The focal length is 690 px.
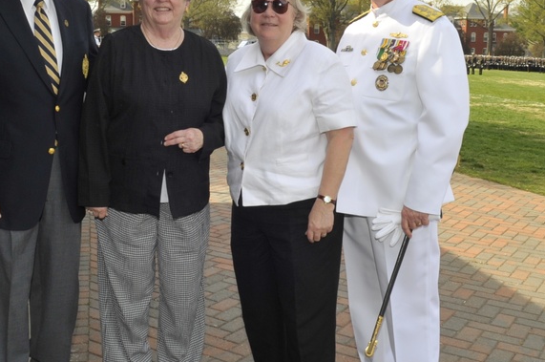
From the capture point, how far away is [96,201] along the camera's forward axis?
2.90m

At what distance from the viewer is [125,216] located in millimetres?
3004

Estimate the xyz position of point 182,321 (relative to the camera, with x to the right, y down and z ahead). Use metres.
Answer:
(-0.41, 0.64, 3.20)

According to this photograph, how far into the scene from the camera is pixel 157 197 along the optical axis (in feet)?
9.76

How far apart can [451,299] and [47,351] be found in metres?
2.97

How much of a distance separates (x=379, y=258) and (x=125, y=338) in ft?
3.97

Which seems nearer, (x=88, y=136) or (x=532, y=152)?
(x=88, y=136)

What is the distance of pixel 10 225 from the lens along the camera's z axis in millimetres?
2774

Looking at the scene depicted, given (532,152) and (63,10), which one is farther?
(532,152)

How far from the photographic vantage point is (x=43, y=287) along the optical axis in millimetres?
3064

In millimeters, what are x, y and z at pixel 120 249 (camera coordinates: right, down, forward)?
(-671, 303, 3049)

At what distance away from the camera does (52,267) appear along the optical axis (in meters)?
3.01

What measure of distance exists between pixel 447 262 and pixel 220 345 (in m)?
2.60

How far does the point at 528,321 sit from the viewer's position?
4.66 metres

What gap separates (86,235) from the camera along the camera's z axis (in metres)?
6.35

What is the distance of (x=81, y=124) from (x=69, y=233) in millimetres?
486

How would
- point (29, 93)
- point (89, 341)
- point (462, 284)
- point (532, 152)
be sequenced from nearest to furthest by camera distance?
point (29, 93) → point (89, 341) → point (462, 284) → point (532, 152)

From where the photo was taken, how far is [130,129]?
115 inches

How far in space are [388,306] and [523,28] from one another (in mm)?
75214

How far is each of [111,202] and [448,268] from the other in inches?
140

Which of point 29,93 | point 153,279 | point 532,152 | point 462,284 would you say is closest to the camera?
point 29,93

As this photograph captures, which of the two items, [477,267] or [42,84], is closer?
[42,84]

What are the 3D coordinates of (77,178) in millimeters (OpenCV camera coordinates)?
(-832, -13, 2928)
